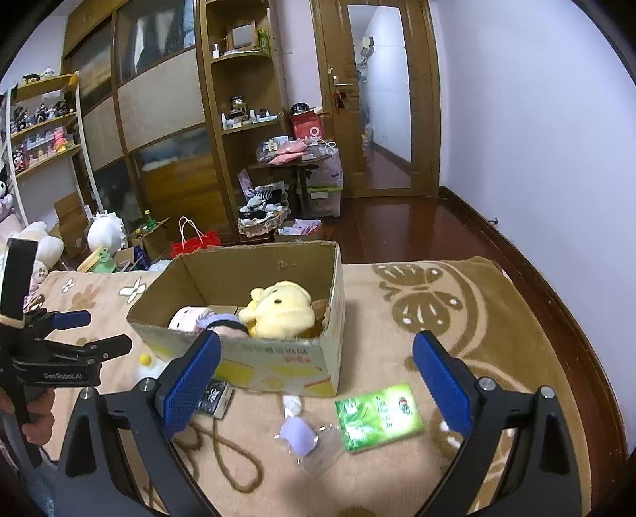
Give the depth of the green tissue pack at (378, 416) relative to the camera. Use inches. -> 7.3
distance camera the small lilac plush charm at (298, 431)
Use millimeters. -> 192
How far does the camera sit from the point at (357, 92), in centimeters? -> 146.4
